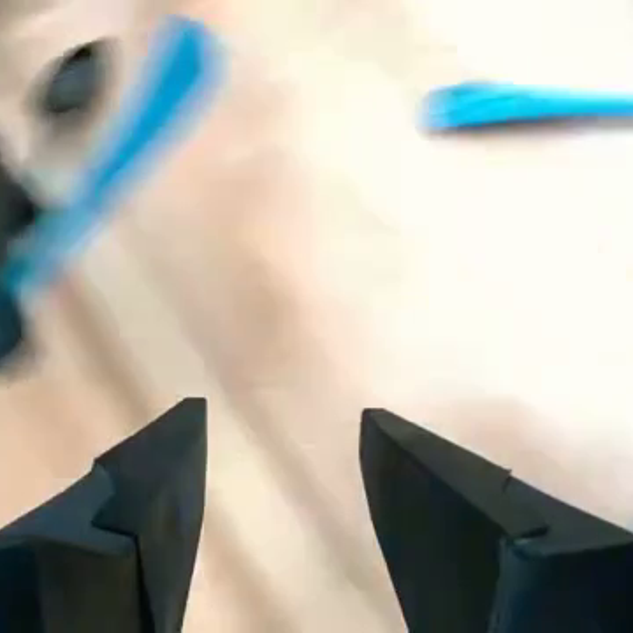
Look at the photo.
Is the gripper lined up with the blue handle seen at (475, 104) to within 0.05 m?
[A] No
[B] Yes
A
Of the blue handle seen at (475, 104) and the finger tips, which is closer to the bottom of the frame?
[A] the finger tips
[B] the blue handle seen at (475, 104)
A
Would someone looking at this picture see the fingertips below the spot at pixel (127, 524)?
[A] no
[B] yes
A
